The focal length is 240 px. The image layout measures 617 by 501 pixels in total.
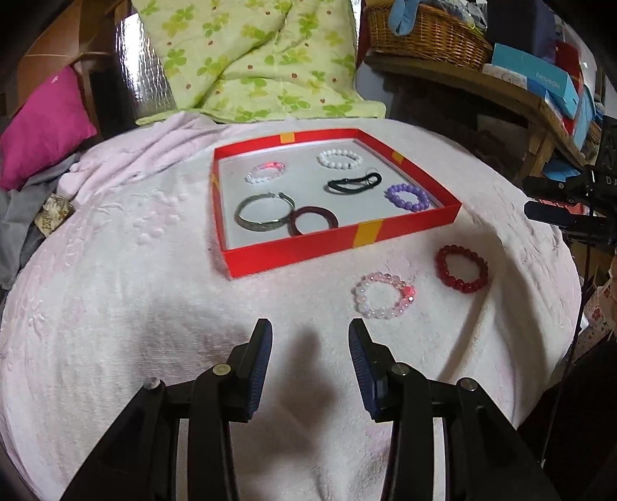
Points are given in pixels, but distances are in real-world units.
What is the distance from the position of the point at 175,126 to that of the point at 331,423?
0.60 metres

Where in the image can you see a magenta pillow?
(42, 123)

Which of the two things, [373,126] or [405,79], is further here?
[405,79]

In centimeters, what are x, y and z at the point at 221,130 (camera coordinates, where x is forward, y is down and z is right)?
(49.6, -33.4, -21.7)

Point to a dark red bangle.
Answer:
[312,221]

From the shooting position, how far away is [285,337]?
16.3 centimetres

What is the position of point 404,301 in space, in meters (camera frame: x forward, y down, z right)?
(0.179, 0.030, 0.078)

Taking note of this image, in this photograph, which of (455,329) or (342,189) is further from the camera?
(342,189)

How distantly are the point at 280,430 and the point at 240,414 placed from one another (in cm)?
7.4

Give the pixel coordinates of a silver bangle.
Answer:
[262,217]

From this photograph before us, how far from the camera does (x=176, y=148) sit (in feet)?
1.39

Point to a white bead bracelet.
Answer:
[340,158]

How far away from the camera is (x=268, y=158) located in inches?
13.67

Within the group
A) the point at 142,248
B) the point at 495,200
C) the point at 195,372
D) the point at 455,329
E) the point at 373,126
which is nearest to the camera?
the point at 195,372

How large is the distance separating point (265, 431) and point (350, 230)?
16.6 cm

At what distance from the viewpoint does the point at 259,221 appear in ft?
0.78

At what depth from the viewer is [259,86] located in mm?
628

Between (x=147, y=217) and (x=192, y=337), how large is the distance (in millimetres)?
198

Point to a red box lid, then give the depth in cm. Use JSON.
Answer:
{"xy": [347, 243], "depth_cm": 20.9}

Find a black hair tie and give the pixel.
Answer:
(354,183)

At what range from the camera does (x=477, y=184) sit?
34.9 cm

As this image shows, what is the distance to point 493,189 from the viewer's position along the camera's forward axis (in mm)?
346

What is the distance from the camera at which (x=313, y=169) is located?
1.036 ft
